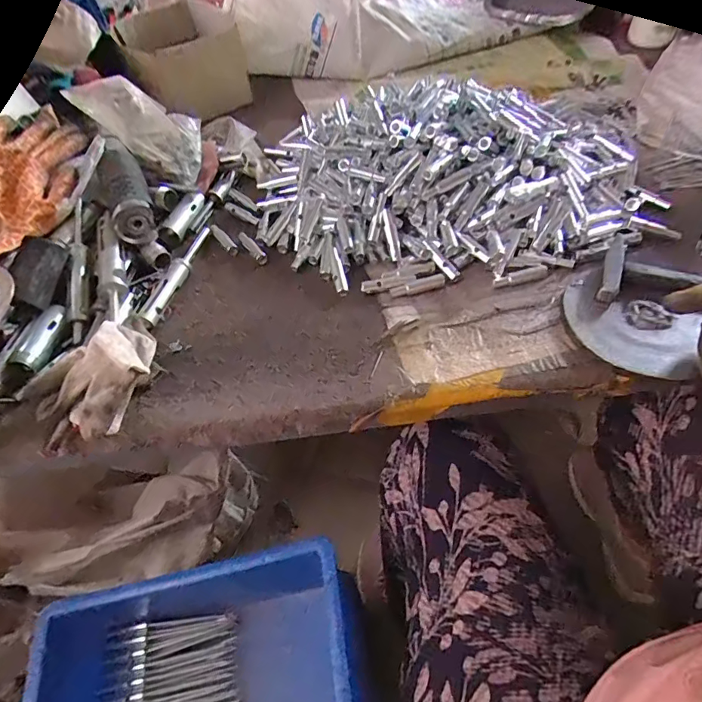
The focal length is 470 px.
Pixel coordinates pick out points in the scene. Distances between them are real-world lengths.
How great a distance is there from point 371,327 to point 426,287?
6.8cm

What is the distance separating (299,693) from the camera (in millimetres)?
504

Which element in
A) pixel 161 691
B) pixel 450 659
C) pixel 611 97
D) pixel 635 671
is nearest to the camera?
pixel 635 671

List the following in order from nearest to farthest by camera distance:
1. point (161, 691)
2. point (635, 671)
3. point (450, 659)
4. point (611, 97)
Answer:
point (635, 671), point (450, 659), point (161, 691), point (611, 97)

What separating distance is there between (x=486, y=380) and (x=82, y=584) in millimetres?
687

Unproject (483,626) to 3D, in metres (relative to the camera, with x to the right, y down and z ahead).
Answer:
(0.108, 0.225, 0.382)

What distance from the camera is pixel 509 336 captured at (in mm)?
386

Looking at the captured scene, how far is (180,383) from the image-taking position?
38.1cm

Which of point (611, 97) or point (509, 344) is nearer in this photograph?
point (509, 344)

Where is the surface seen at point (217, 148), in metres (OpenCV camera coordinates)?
(-0.160, -0.241, 0.558)

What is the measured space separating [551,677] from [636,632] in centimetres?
49.1

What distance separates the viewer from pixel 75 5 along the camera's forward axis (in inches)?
20.81

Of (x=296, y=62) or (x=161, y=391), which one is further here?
(x=296, y=62)

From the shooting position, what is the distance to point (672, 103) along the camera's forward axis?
2.013 ft

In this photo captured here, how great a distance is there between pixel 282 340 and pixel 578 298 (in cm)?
25.6

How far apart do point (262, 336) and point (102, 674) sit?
406mm

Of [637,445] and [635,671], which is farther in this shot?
[637,445]

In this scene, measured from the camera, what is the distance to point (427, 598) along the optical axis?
0.42 metres

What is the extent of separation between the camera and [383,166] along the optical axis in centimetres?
47.8

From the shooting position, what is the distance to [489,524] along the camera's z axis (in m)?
0.41

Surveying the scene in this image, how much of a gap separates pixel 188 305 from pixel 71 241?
12.7 cm

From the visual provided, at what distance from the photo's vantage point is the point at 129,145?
515mm

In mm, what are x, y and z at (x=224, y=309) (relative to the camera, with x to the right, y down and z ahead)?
(-118, -38, 437)
